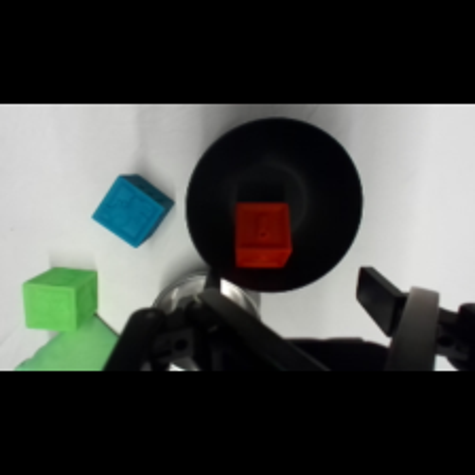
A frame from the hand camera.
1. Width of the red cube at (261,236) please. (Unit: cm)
about 5.3 centimetres
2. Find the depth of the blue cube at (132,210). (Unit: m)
about 0.264 metres
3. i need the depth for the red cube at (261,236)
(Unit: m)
about 0.258 metres
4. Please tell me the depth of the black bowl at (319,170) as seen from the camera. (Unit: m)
about 0.282 metres
